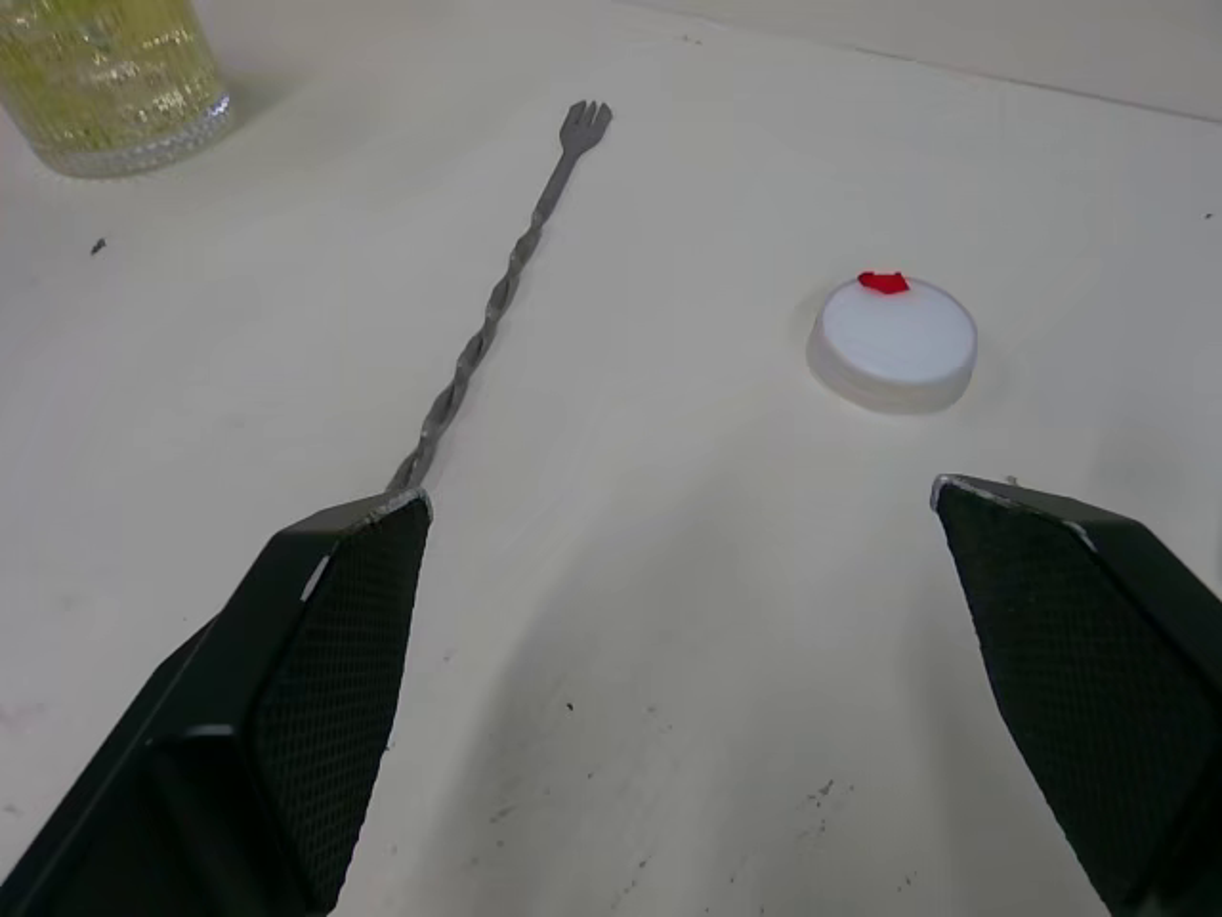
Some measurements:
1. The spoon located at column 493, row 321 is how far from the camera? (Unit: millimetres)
That's 194 mm.
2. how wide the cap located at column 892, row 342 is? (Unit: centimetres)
Around 3.8 cm, I'd say.
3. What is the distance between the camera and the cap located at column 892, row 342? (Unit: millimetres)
It's about 173 mm away.
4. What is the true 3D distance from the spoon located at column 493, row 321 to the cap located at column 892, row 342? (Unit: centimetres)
About 9.8 cm, straight-line.
